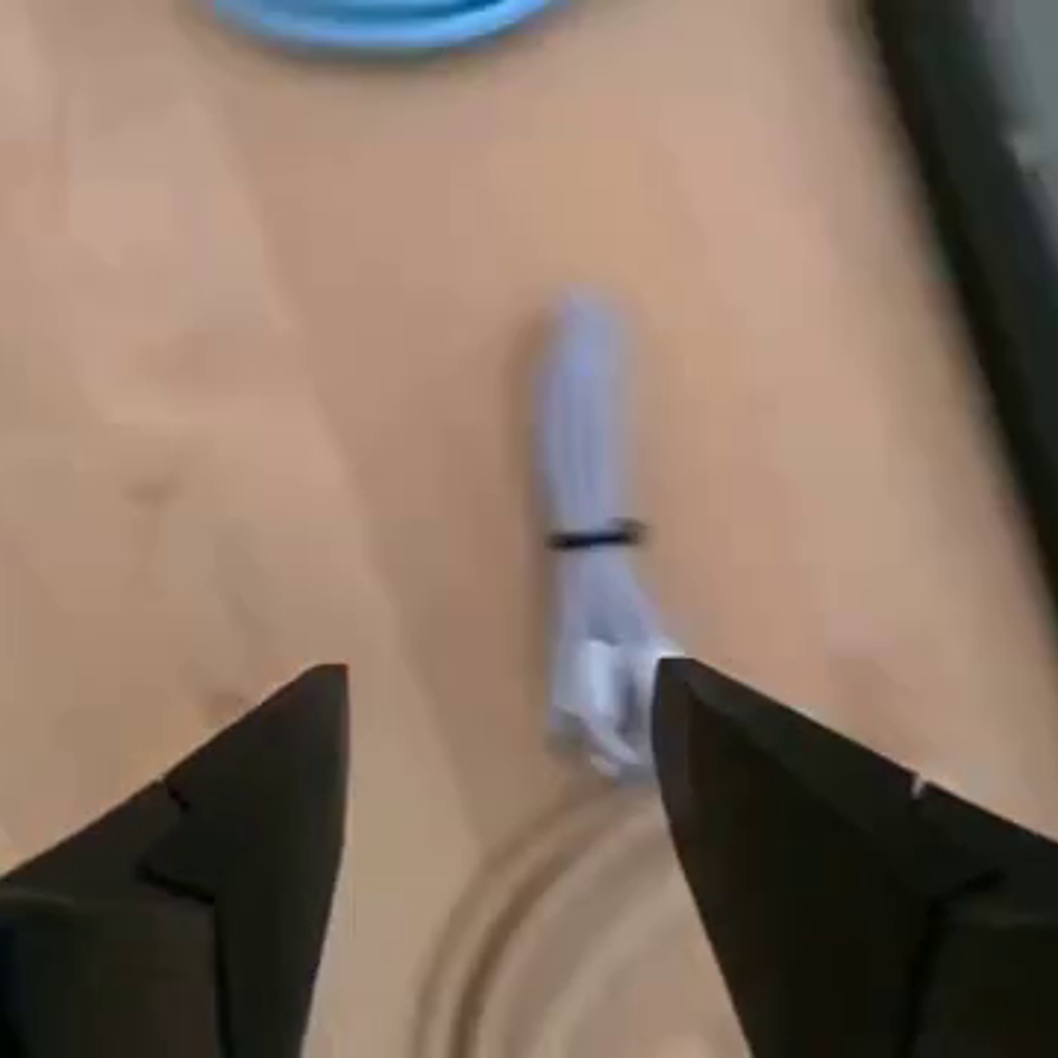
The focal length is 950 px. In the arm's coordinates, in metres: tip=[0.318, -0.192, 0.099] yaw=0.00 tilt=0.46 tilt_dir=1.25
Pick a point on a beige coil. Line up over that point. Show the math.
Beige coil: pixel (548, 918)
Spot straight below the gripper: (383, 655)
Offset right in the image ≈ 0.038 m
Offset up in the image ≈ -0.060 m
Image right, in the arm's axes = (cos(yaw), sin(yaw)) = (cos(0.00), sin(0.00)) = (1.000, 0.000)
Image up, in the arm's axes = (-sin(yaw), cos(yaw)) = (0.000, 1.000)
Move = offset right × image right + offset up × image up = 0.038 × (1.000, 0.000) + (-0.060) × (0.000, 1.000) = (0.038, -0.060) m
Goal = tip + move = (0.318, -0.192) + (0.038, -0.060) = (0.356, -0.252) m
Distance to move = √(0.038² + (-0.060)²) = 0.071 m
Lined up before moving (within 0.02 m)? 0.071 ≥ 0.02, so no
